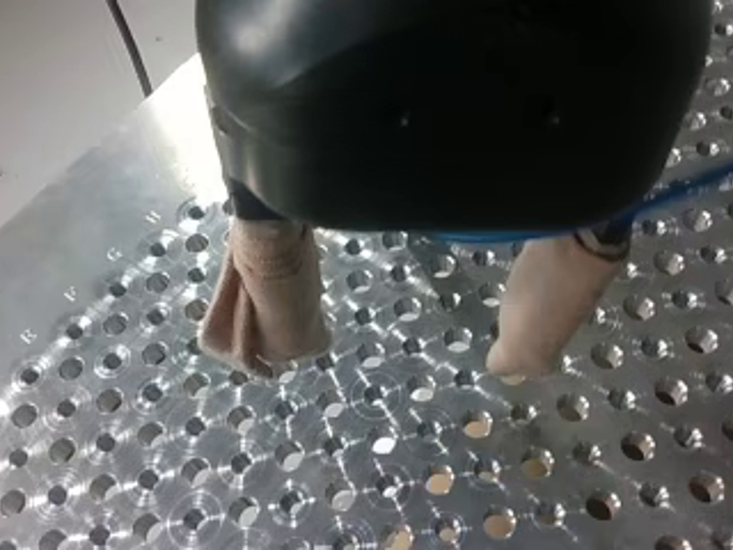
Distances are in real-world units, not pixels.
<question>Please give distance of the spot at <335, 335> from the spot at <101, 324>.</question>
<answer>A straight line from the spot at <335, 335> to the spot at <101, 324> would be 3.3 inches long.</answer>
<question>what is distance between the spot at <718, 486> and the spot at <450, 452></question>
<answer>Taking depth into account, the spot at <718, 486> and the spot at <450, 452> are 2.9 inches apart.</answer>
<question>Let me check the distance from the spot at <681, 209> to the spot at <111, 56>.</question>
<answer>Going straight from the spot at <681, 209> to the spot at <111, 56> covers 53.7 inches.</answer>
<question>Which lies at a shorter distance from the camera: the spot at <101, 324> or the spot at <111, 56>?</question>
<answer>Between the spot at <101, 324> and the spot at <111, 56>, the one that comes first in depth is the spot at <101, 324>.</answer>
